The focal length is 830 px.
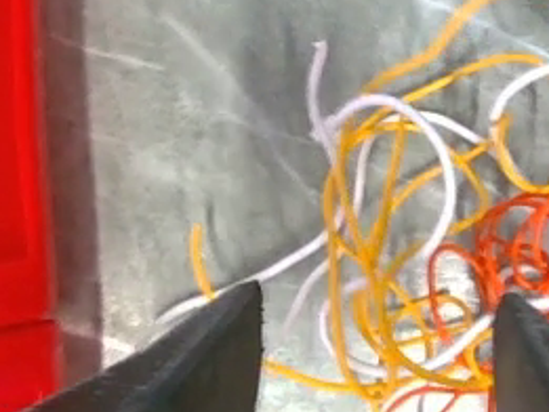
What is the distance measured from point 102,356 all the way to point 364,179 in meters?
0.09

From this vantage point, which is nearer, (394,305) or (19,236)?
(19,236)

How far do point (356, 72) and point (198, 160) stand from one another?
51 mm

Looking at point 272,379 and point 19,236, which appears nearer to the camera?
point 19,236

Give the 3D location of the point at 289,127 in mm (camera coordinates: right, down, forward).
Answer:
(5, -22, 238)

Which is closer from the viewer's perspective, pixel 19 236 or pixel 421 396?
pixel 19 236

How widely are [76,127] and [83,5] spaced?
0.109 ft

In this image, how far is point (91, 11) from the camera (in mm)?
235

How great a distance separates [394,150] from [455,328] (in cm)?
5.7

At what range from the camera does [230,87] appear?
0.777 feet

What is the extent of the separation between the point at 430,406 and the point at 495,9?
12.0 centimetres

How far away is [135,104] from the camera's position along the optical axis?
23.7 centimetres

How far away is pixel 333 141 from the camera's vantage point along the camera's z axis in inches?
9.37

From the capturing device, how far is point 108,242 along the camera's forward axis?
240 mm

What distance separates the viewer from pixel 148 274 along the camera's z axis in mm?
241

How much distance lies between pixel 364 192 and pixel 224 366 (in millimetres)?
127

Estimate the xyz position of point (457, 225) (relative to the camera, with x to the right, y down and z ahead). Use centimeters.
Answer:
(5.4, 0.6, 24.0)

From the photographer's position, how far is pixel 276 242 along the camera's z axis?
9.46 inches

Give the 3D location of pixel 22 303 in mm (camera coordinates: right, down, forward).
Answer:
(-58, 23, 204)

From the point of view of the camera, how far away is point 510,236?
0.784 feet

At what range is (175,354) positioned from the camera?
0.11m
